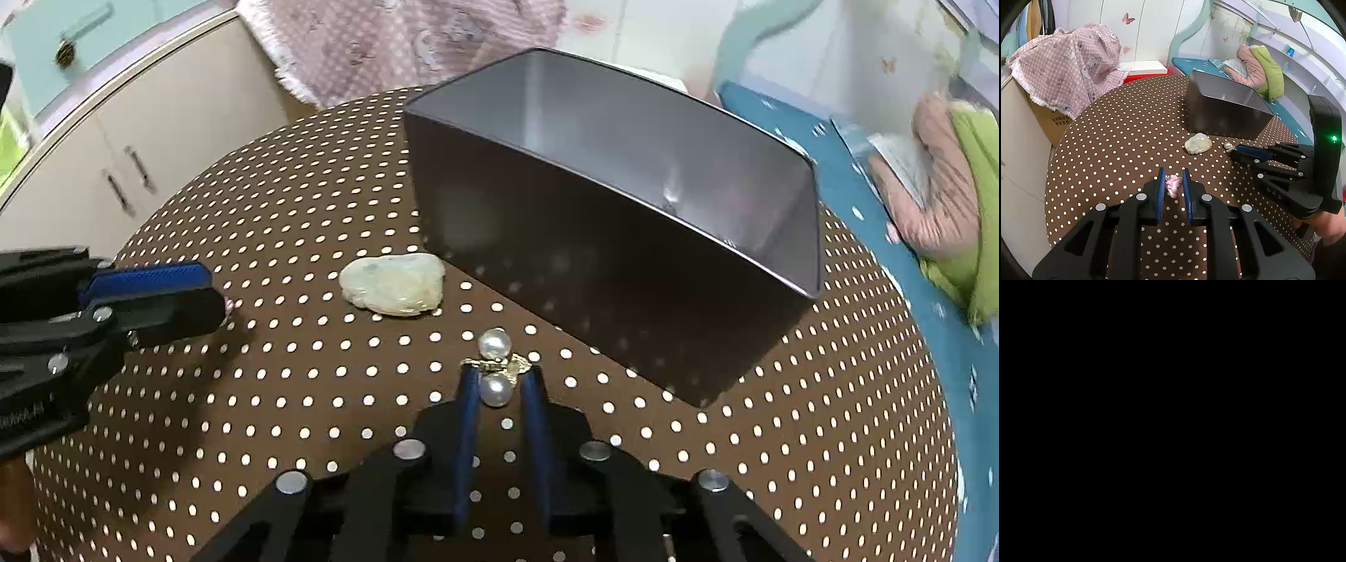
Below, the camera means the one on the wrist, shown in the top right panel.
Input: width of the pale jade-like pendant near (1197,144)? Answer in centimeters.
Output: about 2.7 cm
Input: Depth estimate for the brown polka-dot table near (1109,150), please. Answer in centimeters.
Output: about 15.7 cm
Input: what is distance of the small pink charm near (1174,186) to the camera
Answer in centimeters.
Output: about 11.9 cm
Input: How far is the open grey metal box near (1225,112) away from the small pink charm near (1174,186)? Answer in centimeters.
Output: about 12.3 cm
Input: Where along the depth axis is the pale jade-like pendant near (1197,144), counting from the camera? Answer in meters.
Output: about 0.182 m
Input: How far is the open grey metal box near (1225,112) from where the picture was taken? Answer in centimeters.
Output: about 17.4 cm
